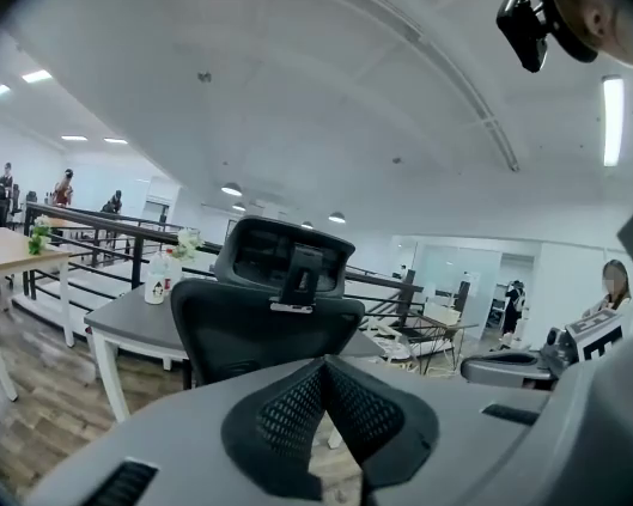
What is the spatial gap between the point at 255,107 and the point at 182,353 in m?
3.28

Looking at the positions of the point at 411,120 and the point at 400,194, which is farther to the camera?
the point at 400,194

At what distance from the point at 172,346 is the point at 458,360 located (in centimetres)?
321.7

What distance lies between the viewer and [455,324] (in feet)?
4.87

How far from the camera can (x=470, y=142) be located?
2085 mm

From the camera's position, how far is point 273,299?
1.166 feet

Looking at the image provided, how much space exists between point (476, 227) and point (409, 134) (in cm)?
194.0

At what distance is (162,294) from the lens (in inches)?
25.26

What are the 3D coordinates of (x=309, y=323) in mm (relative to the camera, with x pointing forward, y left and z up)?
(459, 20, -188)

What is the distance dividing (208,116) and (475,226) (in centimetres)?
494.8

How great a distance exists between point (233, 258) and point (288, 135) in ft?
11.09

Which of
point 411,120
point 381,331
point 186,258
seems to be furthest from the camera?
point 411,120

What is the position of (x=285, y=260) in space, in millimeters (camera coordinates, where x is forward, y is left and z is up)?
(386, 67, -15)

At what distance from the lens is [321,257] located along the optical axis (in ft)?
1.17

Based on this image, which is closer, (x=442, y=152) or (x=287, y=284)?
(x=287, y=284)

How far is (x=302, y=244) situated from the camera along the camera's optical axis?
35.7 cm

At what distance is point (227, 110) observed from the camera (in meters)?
2.40

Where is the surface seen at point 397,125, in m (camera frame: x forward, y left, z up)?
(2.340, -1.226, 2.009)

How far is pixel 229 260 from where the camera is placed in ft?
1.26

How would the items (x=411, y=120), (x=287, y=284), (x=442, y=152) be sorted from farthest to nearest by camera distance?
(x=442, y=152), (x=411, y=120), (x=287, y=284)

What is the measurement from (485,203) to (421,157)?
1405 mm

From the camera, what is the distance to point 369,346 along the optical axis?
76.1 centimetres

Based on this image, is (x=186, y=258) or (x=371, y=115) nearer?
(x=186, y=258)
